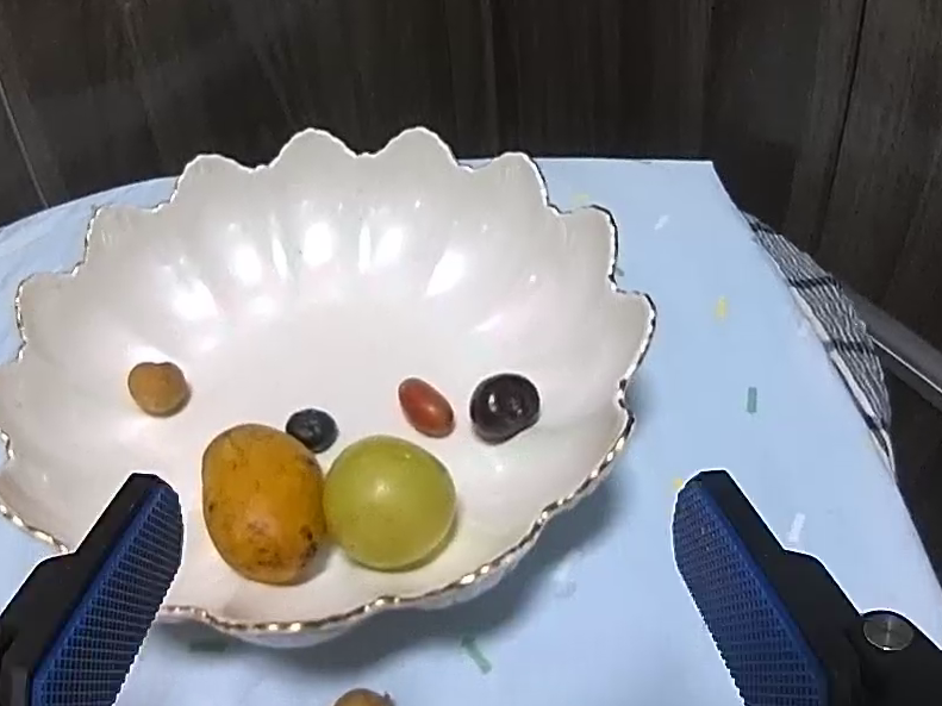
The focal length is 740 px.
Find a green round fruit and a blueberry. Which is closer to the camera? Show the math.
Green round fruit: at (390, 503), depth ≈ 24.2 cm
Blueberry: at (312, 428), depth ≈ 30.8 cm
Compare the depths: 24.2 < 30.8
Answer: green round fruit
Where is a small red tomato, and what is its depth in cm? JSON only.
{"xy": [425, 404], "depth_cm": 31.0}
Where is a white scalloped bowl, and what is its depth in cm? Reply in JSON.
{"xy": [322, 187], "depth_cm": 40.0}
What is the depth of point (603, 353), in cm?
28.8
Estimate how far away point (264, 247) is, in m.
0.396
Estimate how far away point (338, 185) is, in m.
0.399
